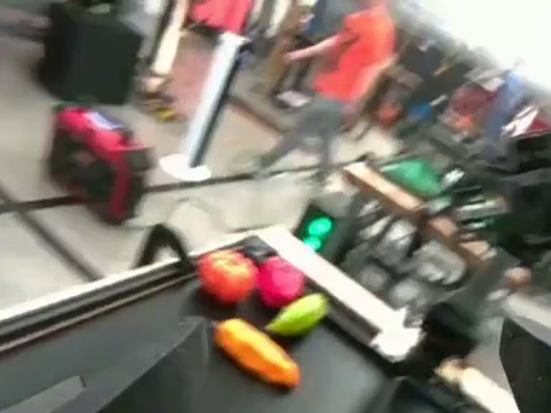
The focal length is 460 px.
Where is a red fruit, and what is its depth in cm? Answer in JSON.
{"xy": [281, 278], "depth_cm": 72.4}
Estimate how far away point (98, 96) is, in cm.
326.5
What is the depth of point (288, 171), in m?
4.071
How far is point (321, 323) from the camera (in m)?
0.762
